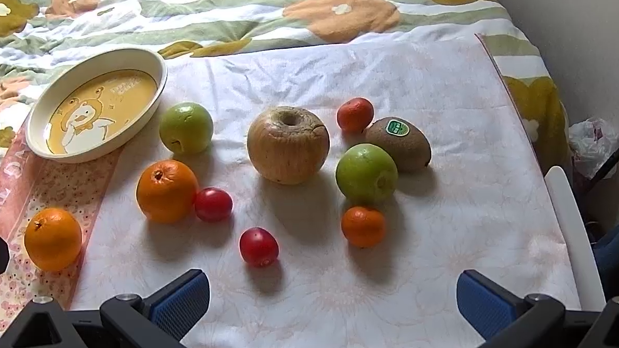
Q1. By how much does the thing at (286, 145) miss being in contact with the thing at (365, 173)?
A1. 0.5 inches.

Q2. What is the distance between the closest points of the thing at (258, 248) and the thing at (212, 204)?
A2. 1.2 inches.

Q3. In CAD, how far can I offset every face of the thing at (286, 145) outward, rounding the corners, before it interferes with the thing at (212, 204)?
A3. 1.3 inches.

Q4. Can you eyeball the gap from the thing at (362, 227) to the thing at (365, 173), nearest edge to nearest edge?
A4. 0.5 inches.

